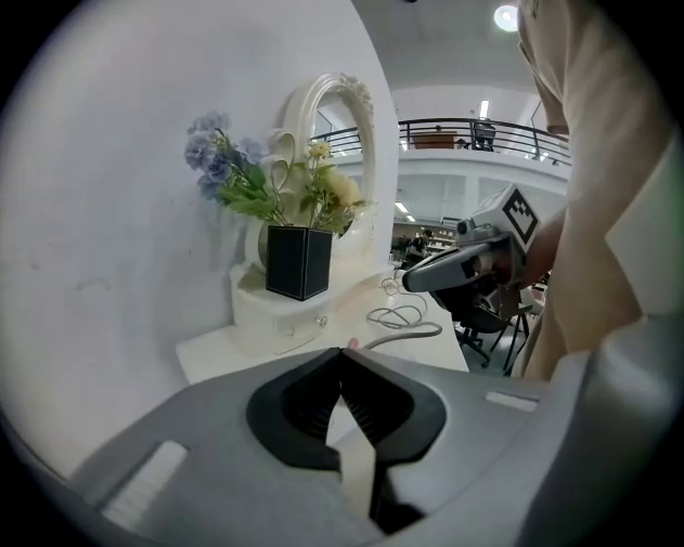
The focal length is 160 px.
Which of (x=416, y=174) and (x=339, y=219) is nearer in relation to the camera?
(x=339, y=219)

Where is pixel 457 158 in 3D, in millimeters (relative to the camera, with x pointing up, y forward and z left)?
(2345, 2518, -2384)

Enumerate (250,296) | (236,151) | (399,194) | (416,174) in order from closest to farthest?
(236,151) → (250,296) → (416,174) → (399,194)

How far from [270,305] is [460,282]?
260 mm

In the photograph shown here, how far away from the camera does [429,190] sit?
10.728 feet

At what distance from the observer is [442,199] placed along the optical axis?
127.70 inches

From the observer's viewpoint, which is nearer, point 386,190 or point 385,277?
point 385,277

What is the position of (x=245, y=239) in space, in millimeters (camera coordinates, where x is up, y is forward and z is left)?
(72, 318, 208)

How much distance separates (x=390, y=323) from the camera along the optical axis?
0.419 meters

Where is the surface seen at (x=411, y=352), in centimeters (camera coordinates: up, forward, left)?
(-16.5, 30.8, -14.4)

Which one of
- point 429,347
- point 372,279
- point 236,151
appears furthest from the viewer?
point 372,279

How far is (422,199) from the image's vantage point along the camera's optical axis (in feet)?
11.560

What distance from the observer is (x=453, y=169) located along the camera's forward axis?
8.896ft

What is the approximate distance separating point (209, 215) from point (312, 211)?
0.204 metres

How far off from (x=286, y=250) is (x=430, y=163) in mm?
4097

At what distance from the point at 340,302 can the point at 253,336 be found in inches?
10.33

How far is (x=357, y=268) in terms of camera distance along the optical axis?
0.678 m

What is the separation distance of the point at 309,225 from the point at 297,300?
16.4 centimetres

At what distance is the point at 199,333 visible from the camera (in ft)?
0.847

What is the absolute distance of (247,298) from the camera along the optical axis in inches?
10.24

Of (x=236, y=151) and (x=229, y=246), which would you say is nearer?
(x=236, y=151)

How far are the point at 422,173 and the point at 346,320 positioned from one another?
13.105ft

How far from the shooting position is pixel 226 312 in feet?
1.000
